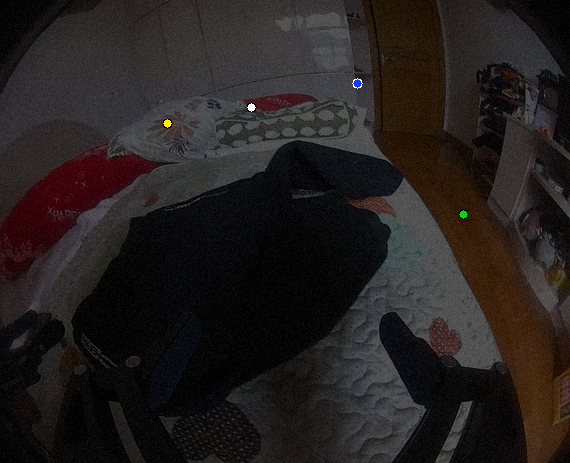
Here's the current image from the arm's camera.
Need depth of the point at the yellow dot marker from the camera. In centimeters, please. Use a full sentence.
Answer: From where the picture was taken, the point at the yellow dot marker is about 57.3 cm away.
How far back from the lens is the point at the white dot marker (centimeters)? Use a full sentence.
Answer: The depth of the point at the white dot marker is 77.7 cm.
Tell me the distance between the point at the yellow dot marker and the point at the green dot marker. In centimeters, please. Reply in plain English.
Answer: Straight-line distance, the point at the yellow dot marker to the point at the green dot marker: 154.4 cm.
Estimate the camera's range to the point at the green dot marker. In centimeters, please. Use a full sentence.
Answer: The point at the green dot marker sits 99.2 cm from the camera.
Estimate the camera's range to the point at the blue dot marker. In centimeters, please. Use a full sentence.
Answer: In camera coordinates, the point at the blue dot marker has a depth of 183.4 cm.
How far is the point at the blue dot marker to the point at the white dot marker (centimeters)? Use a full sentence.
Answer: distance from the point at the blue dot marker to the point at the white dot marker is roughly 191.0 cm
